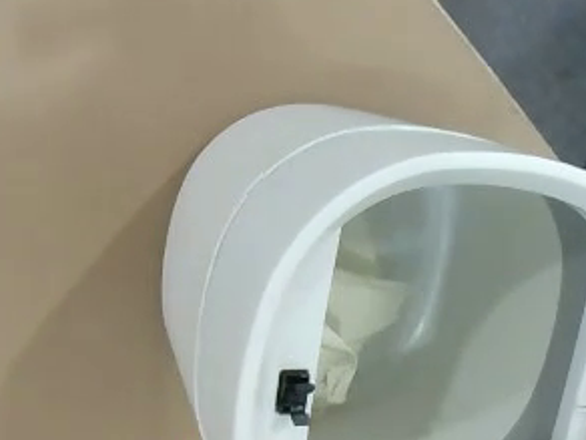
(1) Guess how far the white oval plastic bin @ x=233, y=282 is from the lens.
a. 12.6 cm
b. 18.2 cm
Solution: b
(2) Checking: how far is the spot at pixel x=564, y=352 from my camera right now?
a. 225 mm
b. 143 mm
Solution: a
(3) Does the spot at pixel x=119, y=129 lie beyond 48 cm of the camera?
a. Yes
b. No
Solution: b
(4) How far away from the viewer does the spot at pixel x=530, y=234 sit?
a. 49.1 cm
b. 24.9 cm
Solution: b
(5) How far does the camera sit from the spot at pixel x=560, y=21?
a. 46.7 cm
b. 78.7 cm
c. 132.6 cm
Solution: c
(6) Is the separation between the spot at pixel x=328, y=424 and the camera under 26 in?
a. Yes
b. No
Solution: a
